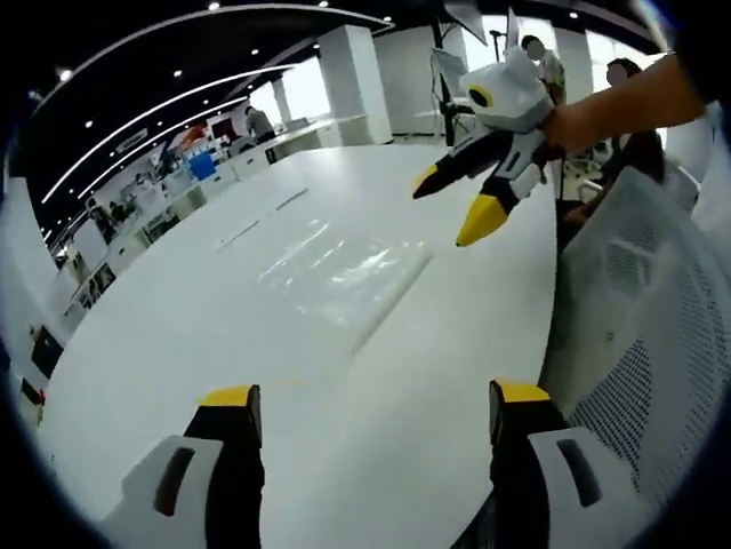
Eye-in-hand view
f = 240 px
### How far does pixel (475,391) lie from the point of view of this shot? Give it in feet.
0.6 feet

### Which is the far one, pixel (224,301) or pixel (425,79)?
Pixel (425,79)

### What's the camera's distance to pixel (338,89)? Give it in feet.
12.2 feet

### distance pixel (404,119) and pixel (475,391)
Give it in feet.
16.0 feet

